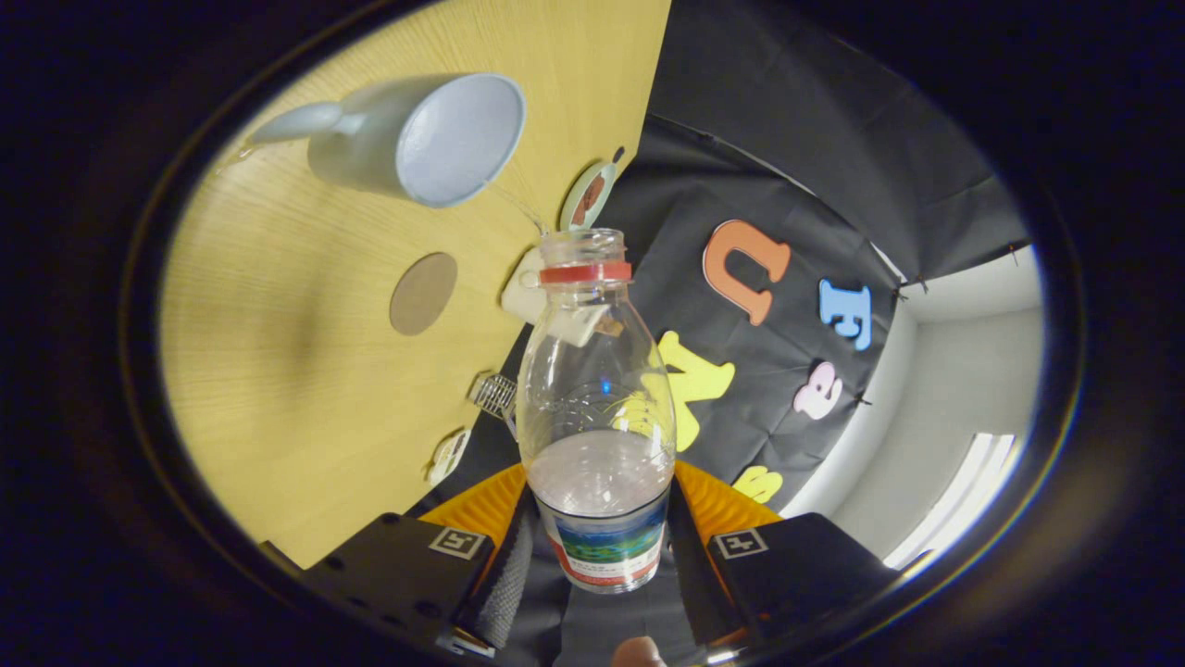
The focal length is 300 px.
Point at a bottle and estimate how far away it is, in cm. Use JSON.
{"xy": [594, 409], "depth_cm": 9.4}
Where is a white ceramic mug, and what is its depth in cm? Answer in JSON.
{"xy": [389, 158], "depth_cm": 7.2}
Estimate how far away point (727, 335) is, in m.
0.91
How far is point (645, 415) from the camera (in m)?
0.10
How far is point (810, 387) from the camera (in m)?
0.99
